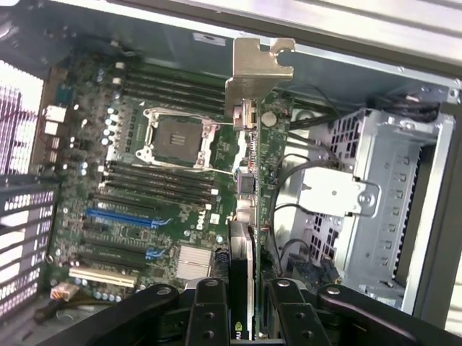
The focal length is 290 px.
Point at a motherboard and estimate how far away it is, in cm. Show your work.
Pixel: (151, 158)
Endpoints: (49, 164), (269, 211)
Size in the image = sqrt((269 - 49)^2 + (211 - 164)^2) = 225 px
True size: about 29.5 cm
Distance from the camera = focal length * true size / size in the image = 290 * 29.5 / 225 = 38.0 cm
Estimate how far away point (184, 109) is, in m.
0.38
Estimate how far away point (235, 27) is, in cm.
23.0
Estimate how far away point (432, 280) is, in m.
0.24
